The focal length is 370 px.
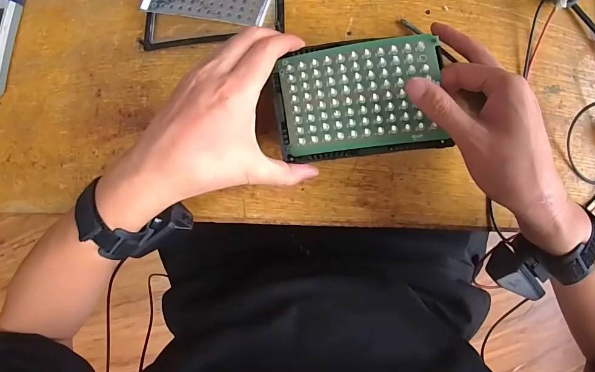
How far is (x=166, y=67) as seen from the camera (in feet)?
1.13

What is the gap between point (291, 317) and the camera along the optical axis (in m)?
0.34

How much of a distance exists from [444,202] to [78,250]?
0.32m

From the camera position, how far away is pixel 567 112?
31.9 cm

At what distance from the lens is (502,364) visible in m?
1.11

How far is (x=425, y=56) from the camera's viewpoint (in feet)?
0.84

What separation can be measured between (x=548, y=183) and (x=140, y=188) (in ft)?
0.92

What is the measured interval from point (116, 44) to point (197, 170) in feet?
0.70

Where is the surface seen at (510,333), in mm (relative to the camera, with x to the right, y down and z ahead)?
(784, 506, 1109)

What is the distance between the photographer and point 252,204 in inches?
13.62

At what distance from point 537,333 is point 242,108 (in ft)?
4.95

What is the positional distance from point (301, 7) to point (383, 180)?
0.600 ft

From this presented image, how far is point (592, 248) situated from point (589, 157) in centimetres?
17.7

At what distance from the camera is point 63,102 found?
354 mm

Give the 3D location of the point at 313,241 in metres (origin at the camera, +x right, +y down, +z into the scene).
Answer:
(0.021, 0.073, 0.493)

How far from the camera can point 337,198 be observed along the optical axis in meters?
0.34

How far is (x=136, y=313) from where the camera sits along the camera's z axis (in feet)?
3.99

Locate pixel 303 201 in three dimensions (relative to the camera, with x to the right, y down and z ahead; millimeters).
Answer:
(5, 14, 341)
